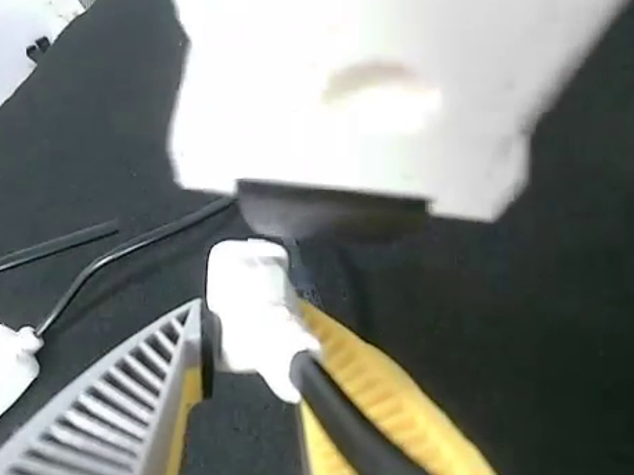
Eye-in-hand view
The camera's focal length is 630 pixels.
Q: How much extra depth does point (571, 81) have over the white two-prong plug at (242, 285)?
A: It's 12.8 cm deeper.
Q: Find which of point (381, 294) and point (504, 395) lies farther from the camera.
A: Point (381, 294) is the more distant one.
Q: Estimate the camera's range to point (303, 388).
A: I'd say 10.2 cm.
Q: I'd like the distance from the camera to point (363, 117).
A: 7.7 cm or so.
